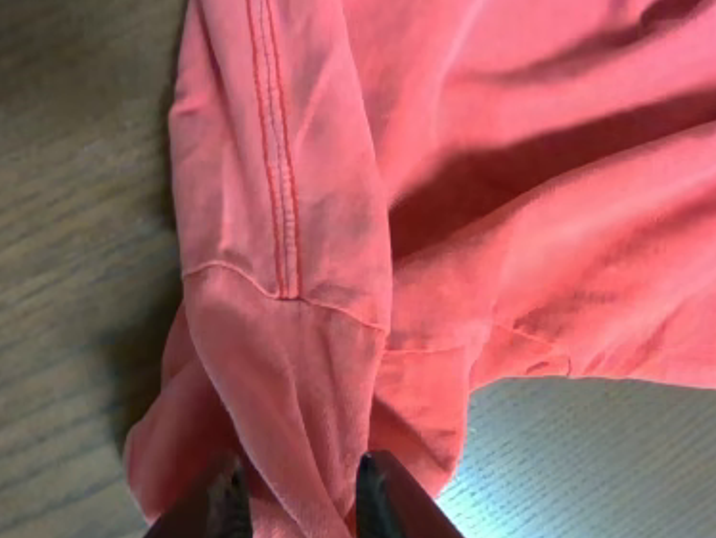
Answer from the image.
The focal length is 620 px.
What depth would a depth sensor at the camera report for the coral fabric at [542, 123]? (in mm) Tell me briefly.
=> It's 233 millimeters away.
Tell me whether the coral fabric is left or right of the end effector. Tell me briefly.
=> That's right.
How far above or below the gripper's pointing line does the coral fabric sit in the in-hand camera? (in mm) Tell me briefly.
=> It's 16 millimeters up.
